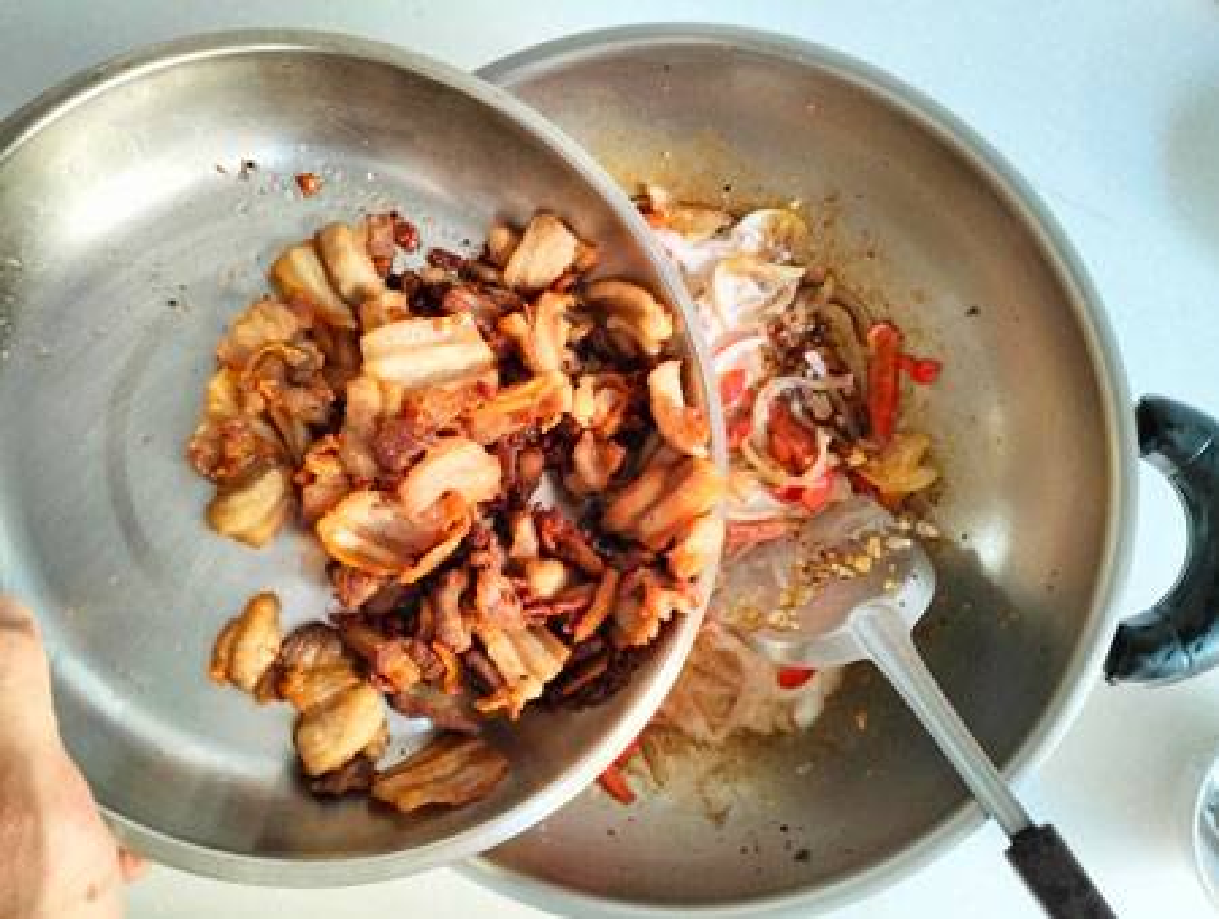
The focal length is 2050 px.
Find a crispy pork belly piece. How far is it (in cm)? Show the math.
Pixel: (394, 532)
Endpoints: (318, 535), (467, 532)
Size in pixels = √((467 - 318)² + (535 - 532)²) = 149 px
Actual size ≈ 4.7 cm
Distance from the camera = focal length × actual size / size in pixels = 2050 × 4.7 / 149 = 64.7 cm
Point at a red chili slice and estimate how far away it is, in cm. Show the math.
Pixel: (884, 378)
Endpoints: (881, 440), (884, 323)
Size in pixels = √((884 - 881)² + (440 - 323)²) = 117 px
Actual size ≈ 4.2 cm
Distance from the camera = focal length × actual size / size in pixels = 2050 × 4.2 / 117 = 73.6 cm
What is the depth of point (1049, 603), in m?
0.70
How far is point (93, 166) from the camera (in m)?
0.66
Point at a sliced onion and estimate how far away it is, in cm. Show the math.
Pixel: (754, 288)
Endpoints: (713, 294), (803, 277)
Size in pixels = √((803 - 713)² + (294 - 277)²) = 92 px
Actual size ≈ 3.2 cm
Distance from the camera = focal length × actual size / size in pixels = 2050 × 3.2 / 92 = 71.3 cm
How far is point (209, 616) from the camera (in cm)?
66.8
